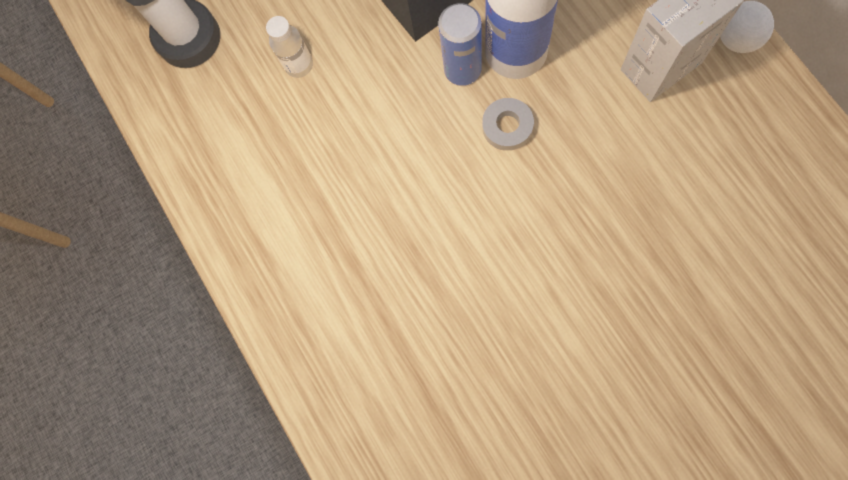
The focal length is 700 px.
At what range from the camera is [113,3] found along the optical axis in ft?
3.473

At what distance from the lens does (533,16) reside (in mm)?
819

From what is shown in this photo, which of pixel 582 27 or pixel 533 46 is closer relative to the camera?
pixel 533 46

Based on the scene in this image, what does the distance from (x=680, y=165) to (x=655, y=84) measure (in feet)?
0.373

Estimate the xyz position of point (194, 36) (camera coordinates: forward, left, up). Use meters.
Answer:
(0.995, 0.328, 0.291)

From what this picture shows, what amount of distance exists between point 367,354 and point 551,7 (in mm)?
490

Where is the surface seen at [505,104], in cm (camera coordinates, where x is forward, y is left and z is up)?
(95.3, -11.1, 18.5)

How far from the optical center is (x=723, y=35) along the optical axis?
36.67 inches

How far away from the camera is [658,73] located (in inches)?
34.90

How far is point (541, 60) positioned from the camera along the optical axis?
0.955 metres

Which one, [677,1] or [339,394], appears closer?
[677,1]

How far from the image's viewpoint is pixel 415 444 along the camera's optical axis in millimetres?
887

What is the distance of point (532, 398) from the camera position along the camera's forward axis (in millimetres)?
887

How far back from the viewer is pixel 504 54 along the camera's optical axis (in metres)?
0.918

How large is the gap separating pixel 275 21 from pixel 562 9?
40.4 cm

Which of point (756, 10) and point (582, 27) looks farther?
point (582, 27)

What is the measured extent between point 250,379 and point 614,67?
1.072 metres

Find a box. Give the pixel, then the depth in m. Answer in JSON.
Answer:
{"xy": [674, 41], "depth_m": 0.808}
